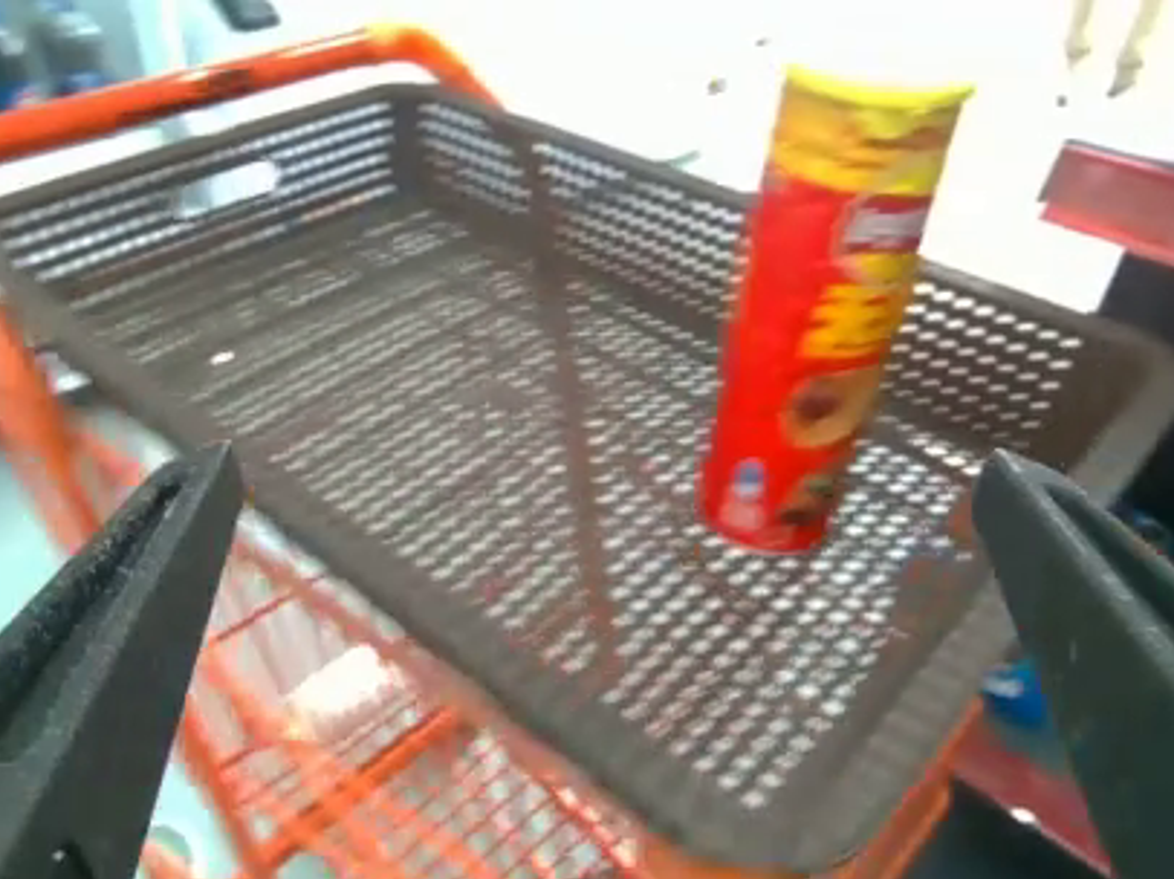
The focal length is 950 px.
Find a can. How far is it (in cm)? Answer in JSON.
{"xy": [828, 305], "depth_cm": 34.3}
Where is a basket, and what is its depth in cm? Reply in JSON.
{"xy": [331, 377], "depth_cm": 52.7}
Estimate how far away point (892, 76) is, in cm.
29.0
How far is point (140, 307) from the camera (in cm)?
56.4
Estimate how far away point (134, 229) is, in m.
0.571
